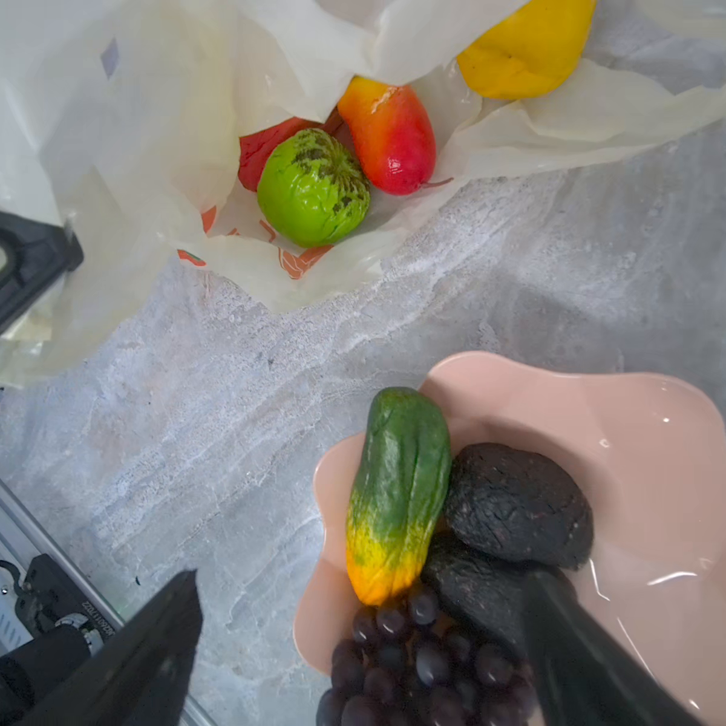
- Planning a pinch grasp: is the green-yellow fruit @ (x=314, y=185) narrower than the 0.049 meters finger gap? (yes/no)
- No
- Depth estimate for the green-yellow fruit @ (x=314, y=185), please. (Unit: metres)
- From where the picture was taken, the green-yellow fruit @ (x=314, y=185) is about 0.246 meters away.
